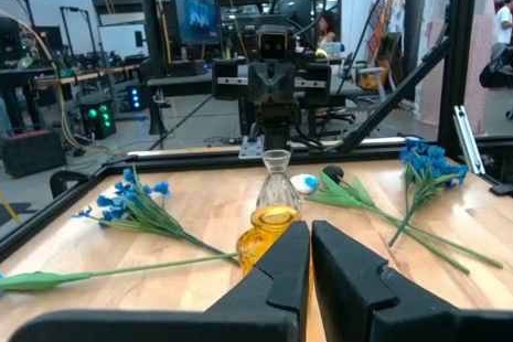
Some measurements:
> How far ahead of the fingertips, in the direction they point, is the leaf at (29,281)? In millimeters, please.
Around 223 mm forward.
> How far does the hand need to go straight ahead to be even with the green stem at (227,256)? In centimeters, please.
About 28.2 cm, forward only.
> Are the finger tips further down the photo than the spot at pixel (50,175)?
Yes.
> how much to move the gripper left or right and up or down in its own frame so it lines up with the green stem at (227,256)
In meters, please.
The gripper should go 0.070 m left and 0.180 m down.
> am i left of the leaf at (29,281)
No
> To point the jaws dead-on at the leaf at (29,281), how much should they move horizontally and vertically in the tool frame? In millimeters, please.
The sideways and vertical offset from the gripper's axis to the leaf at (29,281) is 276 mm left and 176 mm down.
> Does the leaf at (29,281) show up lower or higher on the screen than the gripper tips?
The leaf at (29,281) is lower in the image.
